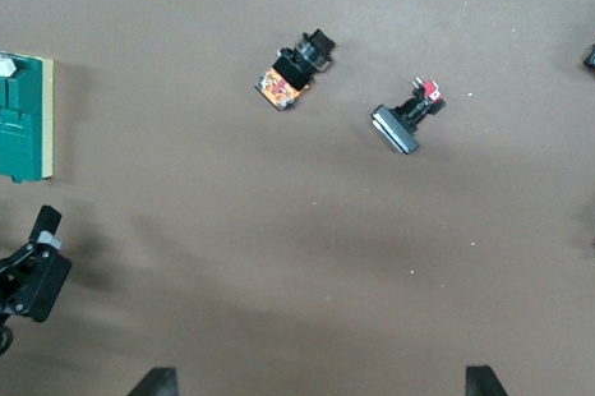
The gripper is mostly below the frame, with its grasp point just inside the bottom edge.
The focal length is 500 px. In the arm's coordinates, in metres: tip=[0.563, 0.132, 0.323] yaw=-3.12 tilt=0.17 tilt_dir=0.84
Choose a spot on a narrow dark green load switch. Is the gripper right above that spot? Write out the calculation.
Narrow dark green load switch: at (13, 83)
Where the gripper would land: (375, 188)
Gap right in the picture ~ -0.328 m
Gap up in the picture ~ 0.104 m
Picture right, in the arm's axes = (cos(yaw), sin(yaw)) = (cos(-3.12), sin(-3.12)) = (-1.000, -0.022)
Picture up, in the arm's axes = (-sin(yaw), cos(yaw)) = (0.022, -1.000)
Move = gap right * picture right + gap up * picture up = -0.328 * (-1.000, -0.022) + 0.104 * (0.022, -1.000) = (0.330, -0.097) m
Target = tip + move = (0.563, 0.132) + (0.330, -0.097) = (0.893, 0.035) m
Distance to move = sqrt(0.330**2 + (-0.097)**2) = 0.344 m
Lined up (within 0.02 m)? 0.344 >= 0.02, so no
